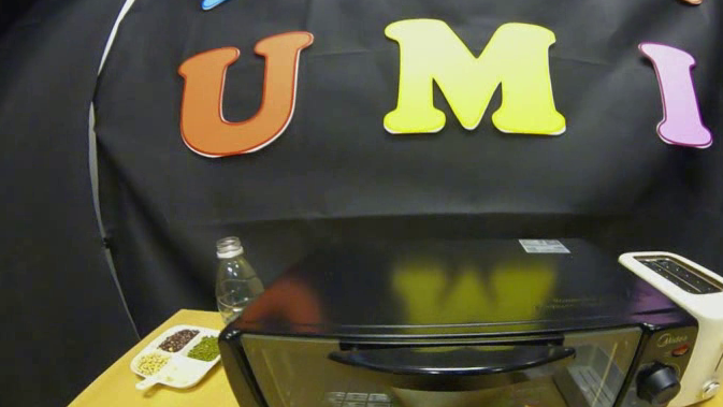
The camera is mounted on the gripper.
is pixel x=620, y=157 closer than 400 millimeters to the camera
No
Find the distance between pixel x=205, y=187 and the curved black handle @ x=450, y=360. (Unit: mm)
618
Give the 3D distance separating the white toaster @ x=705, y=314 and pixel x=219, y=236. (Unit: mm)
751
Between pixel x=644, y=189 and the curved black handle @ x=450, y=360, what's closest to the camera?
curved black handle @ x=450, y=360
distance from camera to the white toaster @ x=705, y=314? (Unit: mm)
172
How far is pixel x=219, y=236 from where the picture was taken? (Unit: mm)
642
